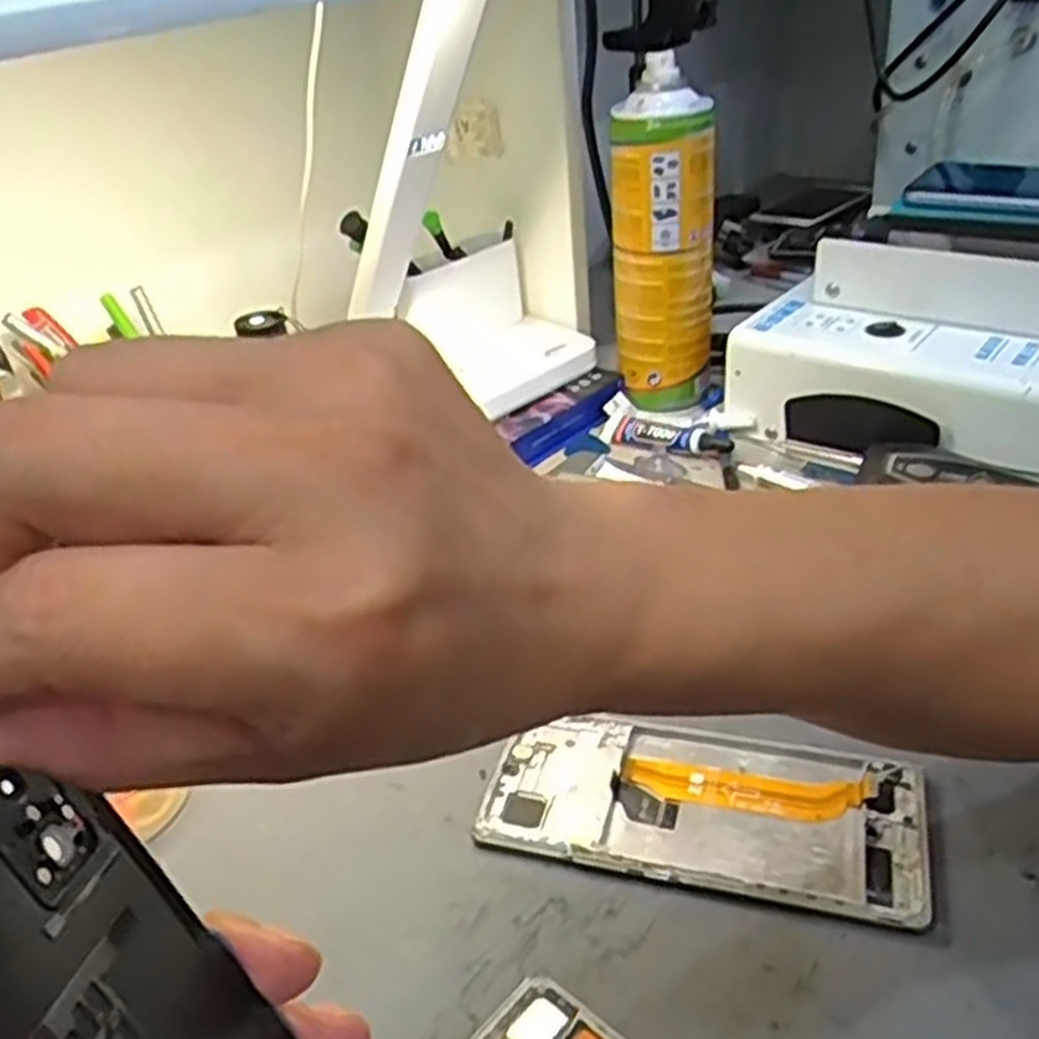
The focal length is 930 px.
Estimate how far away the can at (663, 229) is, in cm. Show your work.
Edges: (663, 49), (663, 410)
Actual size ~ 23.8 cm
Apparent size = 410 - 49 = 361 px
Distance = focal length * actual size / apparent size = 930 * 23.8 / 361 = 61.3 cm
